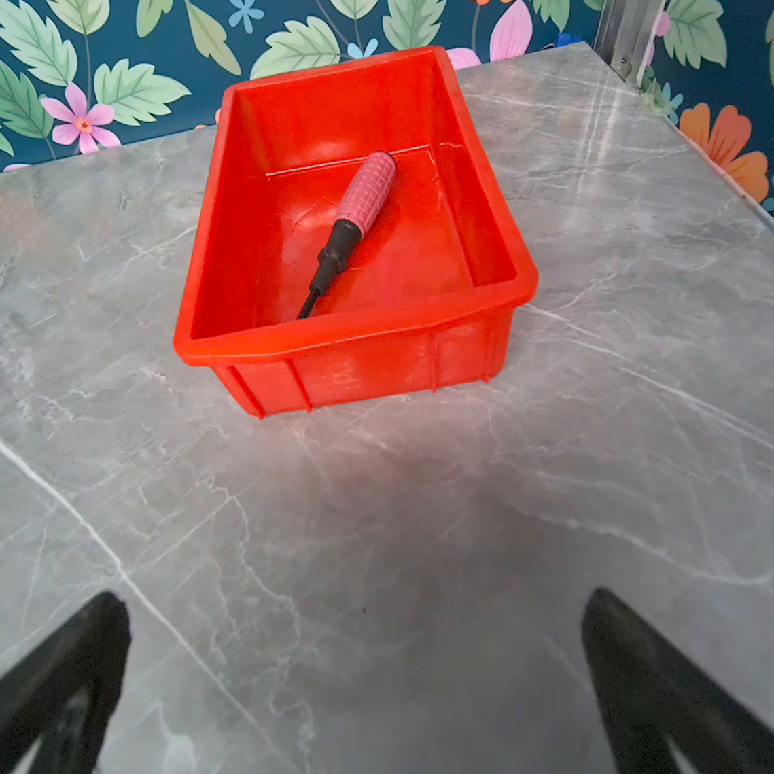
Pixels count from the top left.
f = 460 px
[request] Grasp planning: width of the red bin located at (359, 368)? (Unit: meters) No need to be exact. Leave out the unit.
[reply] 0.13
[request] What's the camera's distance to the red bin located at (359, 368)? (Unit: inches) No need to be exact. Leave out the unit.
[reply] 7
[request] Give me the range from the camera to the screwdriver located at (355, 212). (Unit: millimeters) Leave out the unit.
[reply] 252
